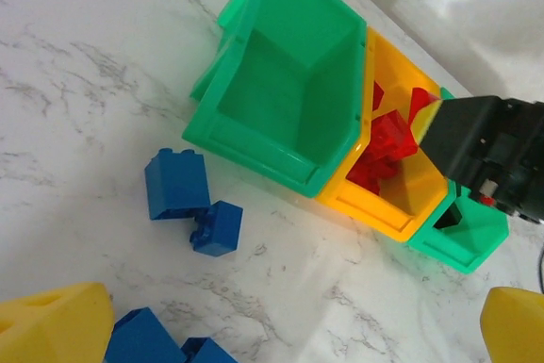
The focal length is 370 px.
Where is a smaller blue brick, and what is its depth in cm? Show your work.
Pixel: (215, 238)
Endpoints: (210, 254), (223, 202)
Size in pixels = √((223 − 210)² + (254 − 202)²) = 54 px
Actual size ≈ 3.8 cm
Distance from the camera = focal length × actual size ÷ size in pixels = 370 × 3.8 ÷ 54 = 26.0 cm
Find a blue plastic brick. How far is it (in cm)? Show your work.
Pixel: (175, 175)
Endpoints: (147, 186), (206, 180)
Size in pixels = √((206 − 147)² + (186 − 180)²) = 59 px
Actual size ≈ 4.0 cm
Distance from the camera = focal length × actual size ÷ size in pixels = 370 × 4.0 ÷ 59 = 25.1 cm
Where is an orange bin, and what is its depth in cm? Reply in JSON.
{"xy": [410, 195], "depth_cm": 38.0}
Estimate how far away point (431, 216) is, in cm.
36.4
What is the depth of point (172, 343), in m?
0.21
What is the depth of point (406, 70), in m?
0.40
